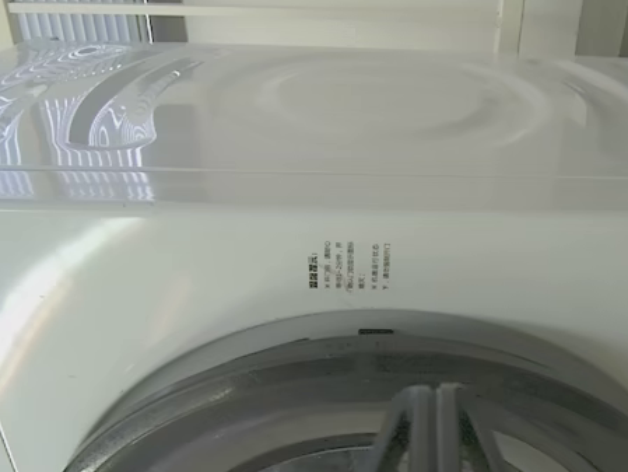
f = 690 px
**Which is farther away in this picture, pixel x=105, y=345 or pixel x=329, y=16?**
Pixel x=329, y=16 is more distant.

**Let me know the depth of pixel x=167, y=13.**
Pixel x=167, y=13 sits about 112.6 cm away.

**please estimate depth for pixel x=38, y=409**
Maybe 42.7 cm.

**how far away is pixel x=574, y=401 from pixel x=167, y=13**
Close to 96.7 cm.

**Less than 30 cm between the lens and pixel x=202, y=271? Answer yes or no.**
no

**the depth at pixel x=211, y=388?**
It's 35.6 cm away.

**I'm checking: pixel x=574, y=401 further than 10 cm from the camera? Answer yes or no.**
yes

